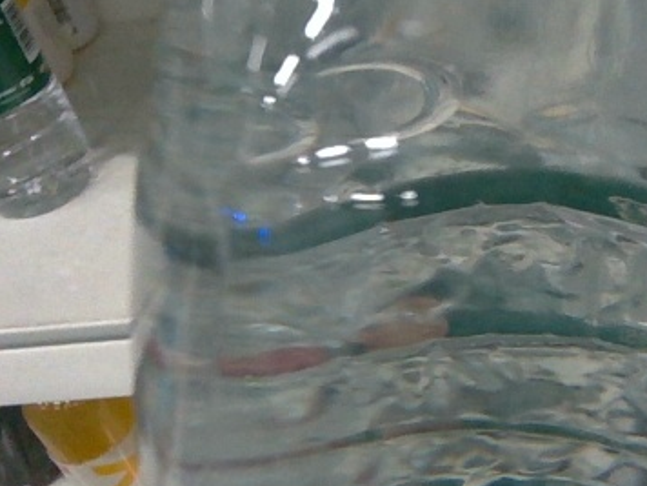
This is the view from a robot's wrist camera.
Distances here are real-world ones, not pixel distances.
est. distance the spot at pixel (117, 428) to the spot at pixel (42, 212): 18.5 cm
the spot at pixel (66, 228) depth estimate: 40.1 cm
the spot at pixel (42, 212) depth from viewpoint: 41.4 cm
the spot at pixel (28, 359) depth: 34.3 cm
